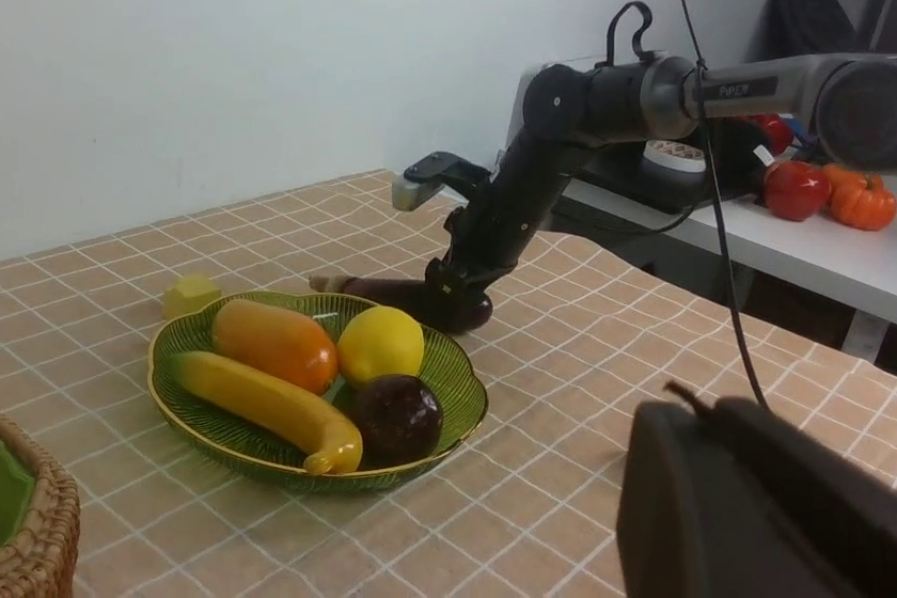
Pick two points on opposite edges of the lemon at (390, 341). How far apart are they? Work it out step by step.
Physical size ≈ 6.6 cm
Opposite edges: (337, 353), (423, 335)
Size in pixels = √((423 − 337)² + (353 − 335)²) = 88 px
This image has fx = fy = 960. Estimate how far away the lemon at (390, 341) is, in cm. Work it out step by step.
Distance = focal length × physical size / size in pixels = 960 × 6.6 / 88 = 72.0 cm
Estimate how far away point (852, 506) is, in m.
0.091
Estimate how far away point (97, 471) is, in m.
0.636
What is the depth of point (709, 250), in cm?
126.7
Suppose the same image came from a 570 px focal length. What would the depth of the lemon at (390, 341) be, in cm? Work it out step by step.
Distance = focal length × physical size / size in pixels = 570 × 6.6 / 88 = 42.8 cm
